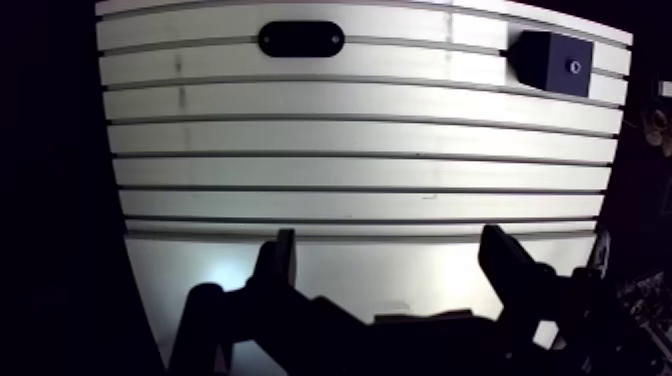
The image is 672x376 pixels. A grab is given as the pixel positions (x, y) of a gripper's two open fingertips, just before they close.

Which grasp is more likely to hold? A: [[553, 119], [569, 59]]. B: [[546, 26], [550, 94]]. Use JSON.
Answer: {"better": "B", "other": "finger_hits_object"}

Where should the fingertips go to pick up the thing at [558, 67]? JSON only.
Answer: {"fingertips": [[553, 95], [568, 32]]}

